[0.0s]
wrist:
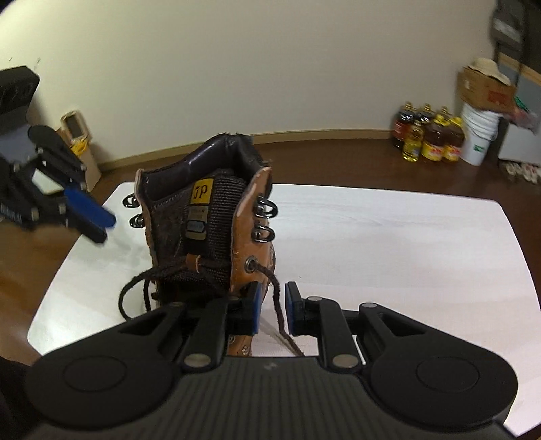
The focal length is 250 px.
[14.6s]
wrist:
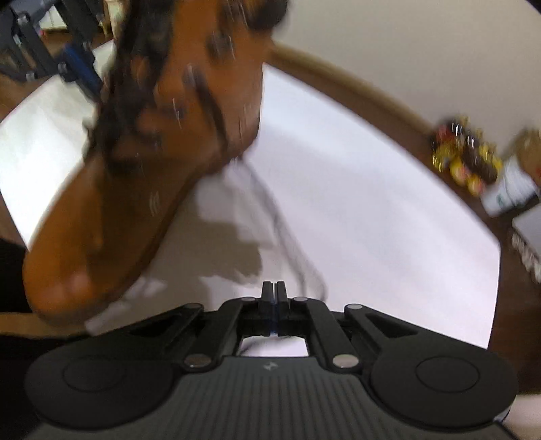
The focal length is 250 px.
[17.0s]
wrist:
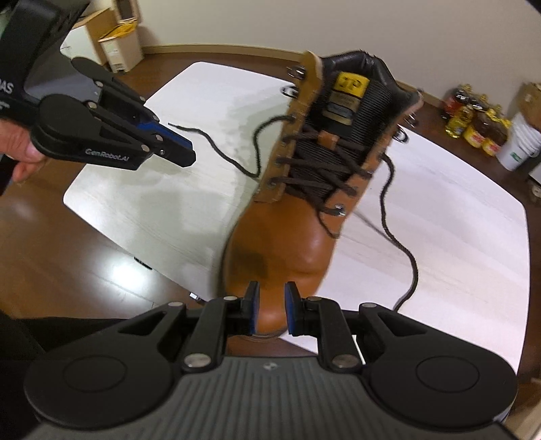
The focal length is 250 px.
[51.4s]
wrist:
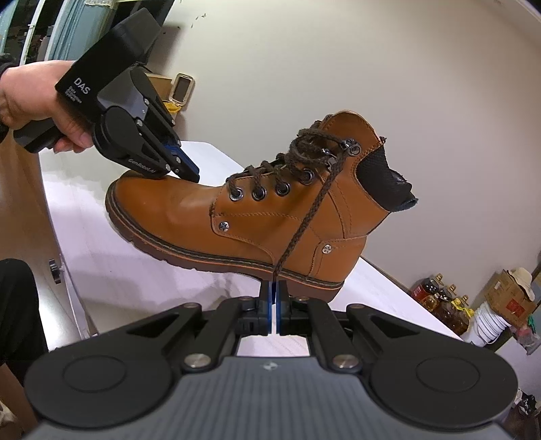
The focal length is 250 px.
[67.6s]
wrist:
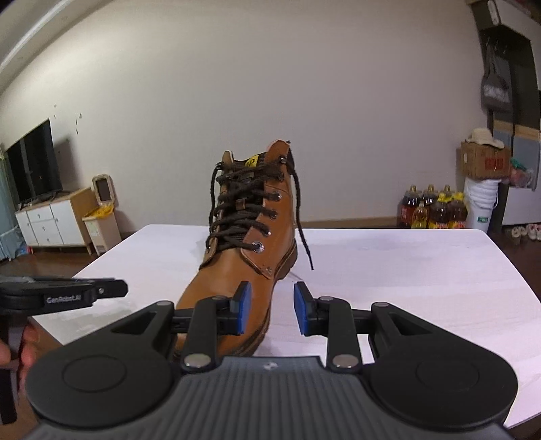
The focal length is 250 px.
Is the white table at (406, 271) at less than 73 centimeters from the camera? yes
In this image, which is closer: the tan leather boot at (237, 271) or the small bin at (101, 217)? The tan leather boot sits closer.
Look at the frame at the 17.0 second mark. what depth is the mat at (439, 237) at Maybe 27.8 centimeters.
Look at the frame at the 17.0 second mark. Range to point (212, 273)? Maybe 27.4 centimeters.
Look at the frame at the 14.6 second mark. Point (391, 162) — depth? Point (391, 162) sits about 28.0 centimeters away.
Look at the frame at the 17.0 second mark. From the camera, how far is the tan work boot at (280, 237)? Approximately 20.6 centimeters.
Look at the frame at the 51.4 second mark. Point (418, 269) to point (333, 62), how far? Roughly 162.1 centimeters in a straight line.
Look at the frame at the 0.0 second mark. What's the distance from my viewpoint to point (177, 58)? The depth is 127.3 centimeters.
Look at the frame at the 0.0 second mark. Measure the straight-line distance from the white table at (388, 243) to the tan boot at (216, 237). I'd say 25.0 centimeters.
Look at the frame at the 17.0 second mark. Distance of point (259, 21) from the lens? About 127.5 centimeters.
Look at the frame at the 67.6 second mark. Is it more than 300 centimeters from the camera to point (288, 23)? no
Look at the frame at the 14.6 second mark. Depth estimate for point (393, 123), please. The depth is 141.0 centimeters.
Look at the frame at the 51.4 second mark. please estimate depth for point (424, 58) Around 116.9 centimeters.
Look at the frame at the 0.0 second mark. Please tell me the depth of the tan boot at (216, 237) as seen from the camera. Roughly 13.2 centimeters.
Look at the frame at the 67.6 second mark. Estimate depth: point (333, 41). The camera is 138.2 centimeters from point (333, 41).
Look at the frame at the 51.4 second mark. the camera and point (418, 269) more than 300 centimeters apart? no
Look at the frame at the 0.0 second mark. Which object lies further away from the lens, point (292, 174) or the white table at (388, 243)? Point (292, 174) sits farther back.
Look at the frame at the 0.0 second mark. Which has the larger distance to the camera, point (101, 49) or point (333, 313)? The more distant is point (101, 49).
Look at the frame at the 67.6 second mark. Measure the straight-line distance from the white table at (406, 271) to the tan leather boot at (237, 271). The distance is about 23.3 centimeters.
